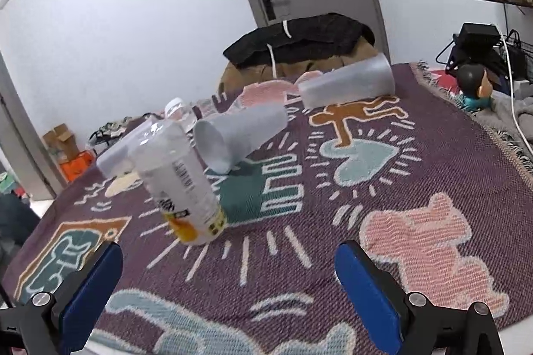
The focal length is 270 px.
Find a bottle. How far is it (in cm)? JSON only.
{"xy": [167, 164], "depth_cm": 23.5}
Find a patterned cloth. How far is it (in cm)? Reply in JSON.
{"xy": [403, 176], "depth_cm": 25.3}
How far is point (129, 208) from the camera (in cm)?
39.9
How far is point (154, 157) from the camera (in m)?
0.233
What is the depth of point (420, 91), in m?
0.410
